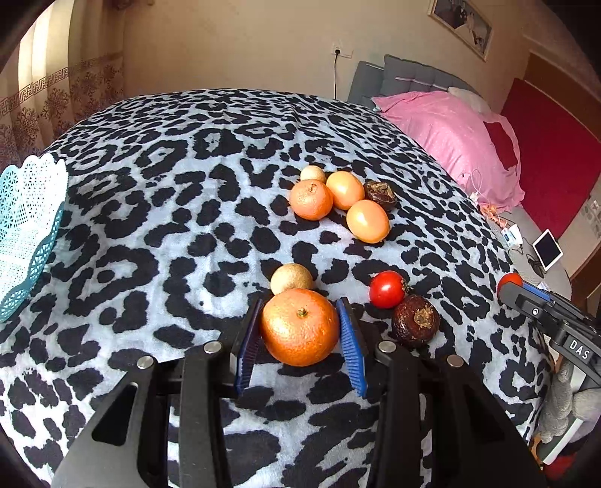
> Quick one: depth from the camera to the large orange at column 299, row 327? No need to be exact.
About 100 mm
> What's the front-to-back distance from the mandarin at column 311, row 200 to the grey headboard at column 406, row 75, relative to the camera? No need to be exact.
About 1057 mm
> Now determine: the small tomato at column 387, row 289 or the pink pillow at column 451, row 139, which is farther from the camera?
The pink pillow
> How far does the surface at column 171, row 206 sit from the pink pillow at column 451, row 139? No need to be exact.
About 1295 mm
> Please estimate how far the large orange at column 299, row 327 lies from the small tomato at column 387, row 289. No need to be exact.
About 86 mm
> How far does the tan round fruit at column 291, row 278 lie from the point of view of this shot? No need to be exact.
About 149 mm
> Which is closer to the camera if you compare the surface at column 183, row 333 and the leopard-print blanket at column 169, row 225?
The surface at column 183, row 333
